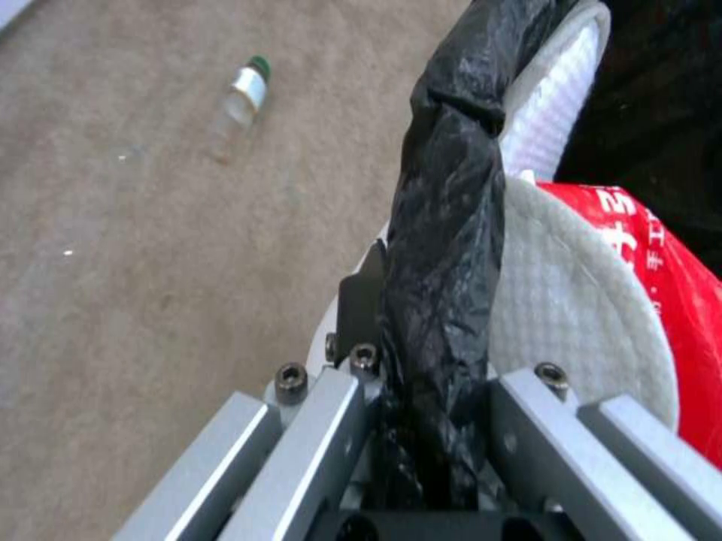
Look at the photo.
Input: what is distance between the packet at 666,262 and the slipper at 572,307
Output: About 40 millimetres apart.
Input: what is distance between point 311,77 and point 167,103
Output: About 258 millimetres apart.
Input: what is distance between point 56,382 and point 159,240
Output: About 170 millimetres apart.
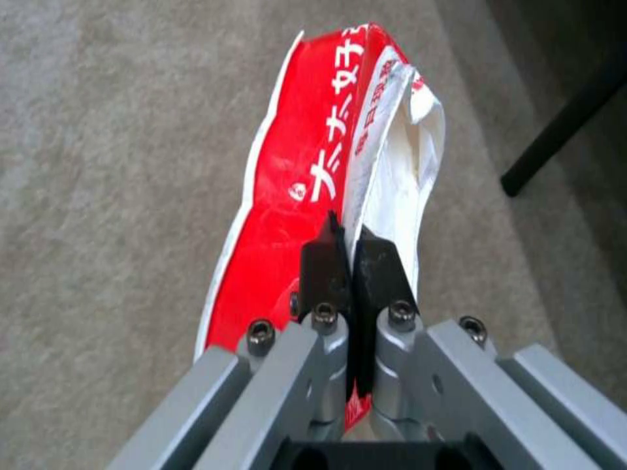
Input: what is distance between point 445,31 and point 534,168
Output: About 235 millimetres apart.
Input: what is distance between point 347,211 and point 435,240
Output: About 260 millimetres apart.
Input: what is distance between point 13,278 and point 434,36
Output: About 563 millimetres apart.
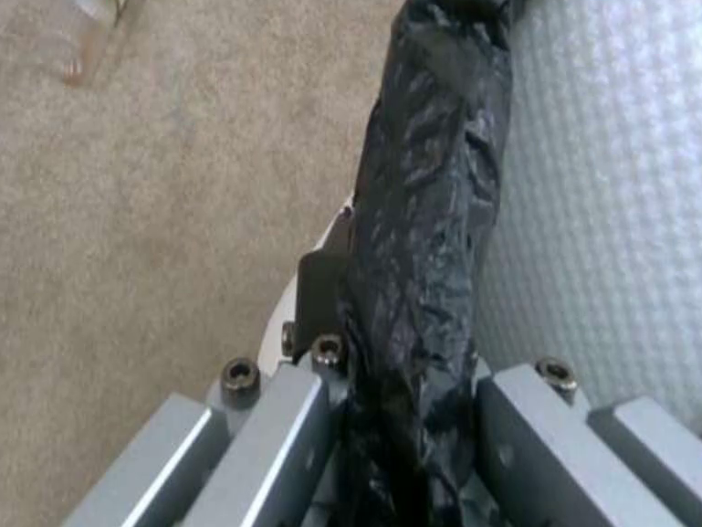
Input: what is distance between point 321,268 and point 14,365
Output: About 342 millimetres apart.
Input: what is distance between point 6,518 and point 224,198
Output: About 259 millimetres apart.
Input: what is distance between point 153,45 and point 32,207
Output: About 190 millimetres apart.
